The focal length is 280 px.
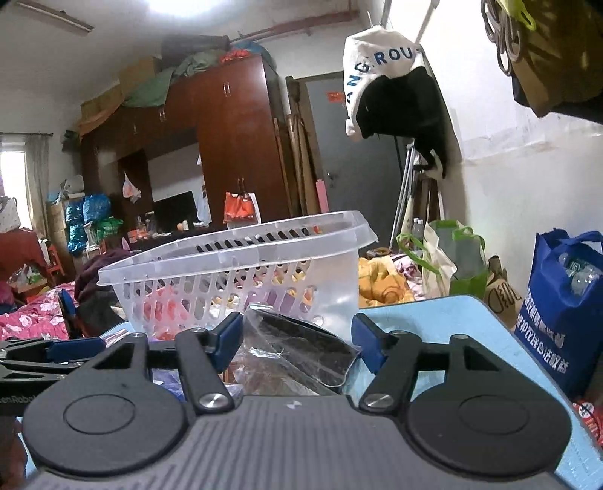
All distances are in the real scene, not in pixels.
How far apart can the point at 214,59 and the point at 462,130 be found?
2.505m

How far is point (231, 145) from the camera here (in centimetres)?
246.9

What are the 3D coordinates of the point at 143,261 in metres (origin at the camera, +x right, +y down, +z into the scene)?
(-0.210, 0.013, 0.340)

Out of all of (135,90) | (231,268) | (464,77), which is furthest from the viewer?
(135,90)

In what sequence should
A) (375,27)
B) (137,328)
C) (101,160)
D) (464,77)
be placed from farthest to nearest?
1. (101,160)
2. (375,27)
3. (464,77)
4. (137,328)

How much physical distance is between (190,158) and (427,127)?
8.942 ft

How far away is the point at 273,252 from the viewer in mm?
203

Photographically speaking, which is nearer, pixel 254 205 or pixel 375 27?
pixel 375 27

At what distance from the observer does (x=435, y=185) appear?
1.447 m

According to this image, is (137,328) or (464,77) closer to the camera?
(137,328)

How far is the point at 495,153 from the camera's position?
0.741m

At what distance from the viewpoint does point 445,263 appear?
680 mm

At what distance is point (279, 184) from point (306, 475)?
2.528m

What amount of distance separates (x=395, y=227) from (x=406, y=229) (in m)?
0.157

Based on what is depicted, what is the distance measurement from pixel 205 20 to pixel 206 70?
32.61 inches

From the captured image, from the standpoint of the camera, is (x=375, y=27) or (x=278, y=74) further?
(x=278, y=74)

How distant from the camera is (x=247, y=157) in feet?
8.097

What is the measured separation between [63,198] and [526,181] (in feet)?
13.776

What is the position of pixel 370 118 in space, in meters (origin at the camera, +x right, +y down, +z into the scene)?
(0.339, -0.623, 1.188)

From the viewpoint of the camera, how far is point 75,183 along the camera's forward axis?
278.5 centimetres

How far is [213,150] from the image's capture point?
2511mm

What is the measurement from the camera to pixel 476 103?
30.48 inches

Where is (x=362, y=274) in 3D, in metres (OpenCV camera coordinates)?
(0.252, 0.092, 1.083)
